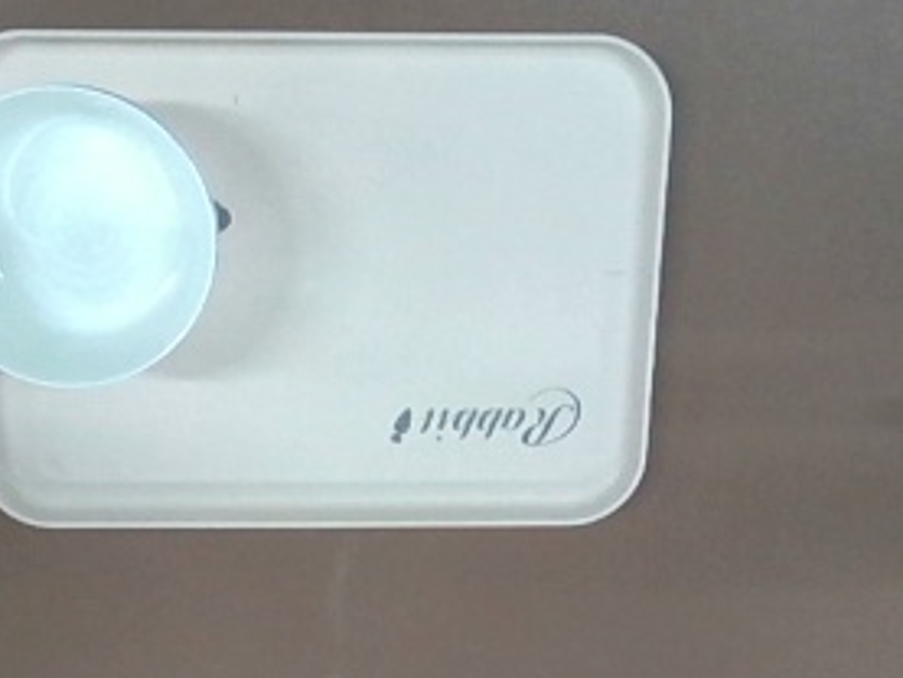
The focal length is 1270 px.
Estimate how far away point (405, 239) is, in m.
0.557
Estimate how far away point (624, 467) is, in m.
0.590
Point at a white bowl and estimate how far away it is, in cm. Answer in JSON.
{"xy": [60, 203], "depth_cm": 53.3}
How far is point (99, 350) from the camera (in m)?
0.536
